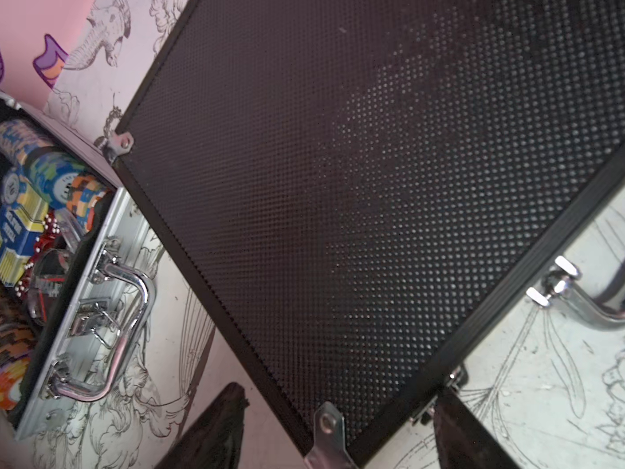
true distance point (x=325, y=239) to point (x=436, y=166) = 5 centimetres.
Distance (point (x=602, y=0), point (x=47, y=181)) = 34 centimetres.
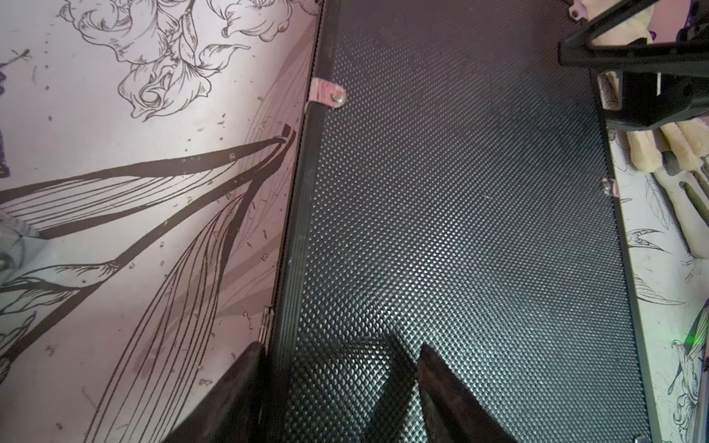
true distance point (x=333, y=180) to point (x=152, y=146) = 11 centimetres.
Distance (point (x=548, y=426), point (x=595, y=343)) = 5 centimetres.
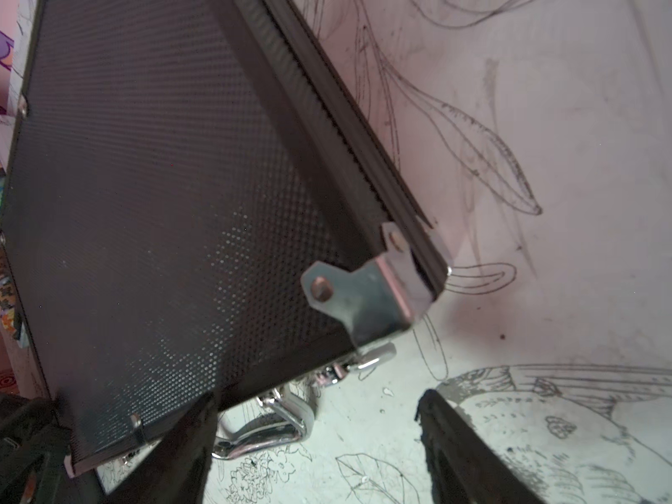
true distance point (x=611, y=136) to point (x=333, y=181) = 9 centimetres.
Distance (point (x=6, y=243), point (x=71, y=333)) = 13 centimetres.
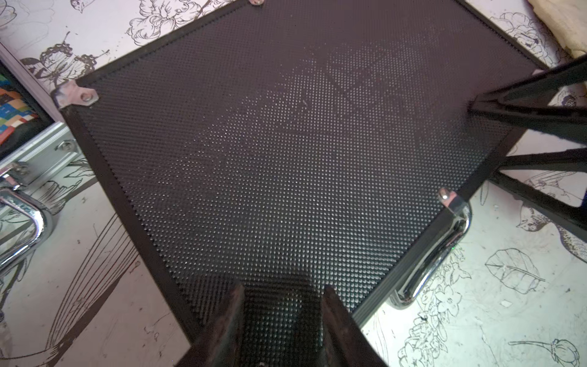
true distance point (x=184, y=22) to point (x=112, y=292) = 25 centimetres.
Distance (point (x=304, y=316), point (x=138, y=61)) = 18 centimetres.
